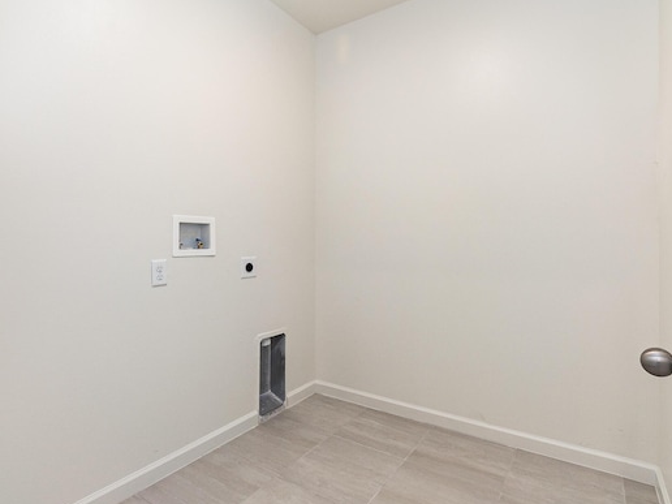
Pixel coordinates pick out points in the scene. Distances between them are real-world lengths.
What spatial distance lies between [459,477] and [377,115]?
2.24 meters

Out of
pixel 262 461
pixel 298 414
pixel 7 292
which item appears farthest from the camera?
pixel 298 414

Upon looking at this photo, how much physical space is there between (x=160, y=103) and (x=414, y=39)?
1643 millimetres

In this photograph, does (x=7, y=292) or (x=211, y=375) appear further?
(x=211, y=375)

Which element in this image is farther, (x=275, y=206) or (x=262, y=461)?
(x=275, y=206)

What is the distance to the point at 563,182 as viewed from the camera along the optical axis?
1.98 m

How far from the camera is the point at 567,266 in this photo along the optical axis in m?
1.98

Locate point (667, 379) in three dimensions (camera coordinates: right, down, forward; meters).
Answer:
(1.44, 0.55, 1.60)

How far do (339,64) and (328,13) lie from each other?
32 cm

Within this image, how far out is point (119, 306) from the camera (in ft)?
5.50

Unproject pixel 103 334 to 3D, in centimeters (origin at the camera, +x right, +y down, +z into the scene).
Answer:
(-103, 36, 162)

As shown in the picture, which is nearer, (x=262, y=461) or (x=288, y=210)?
(x=262, y=461)

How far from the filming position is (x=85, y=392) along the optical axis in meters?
1.56

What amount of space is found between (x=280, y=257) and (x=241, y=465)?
4.18 ft

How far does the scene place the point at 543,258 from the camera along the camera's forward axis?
2.04 metres

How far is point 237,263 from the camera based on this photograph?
88.5 inches

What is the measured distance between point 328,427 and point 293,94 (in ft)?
7.54

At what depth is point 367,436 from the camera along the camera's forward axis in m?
2.24

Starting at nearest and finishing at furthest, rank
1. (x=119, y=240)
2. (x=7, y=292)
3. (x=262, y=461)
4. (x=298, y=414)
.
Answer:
1. (x=7, y=292)
2. (x=119, y=240)
3. (x=262, y=461)
4. (x=298, y=414)

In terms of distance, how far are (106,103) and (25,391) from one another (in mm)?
1224

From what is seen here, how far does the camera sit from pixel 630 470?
1.83m

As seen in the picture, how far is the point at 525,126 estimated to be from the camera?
2.07 metres

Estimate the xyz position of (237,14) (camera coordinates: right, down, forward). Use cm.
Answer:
(-59, -142, 222)
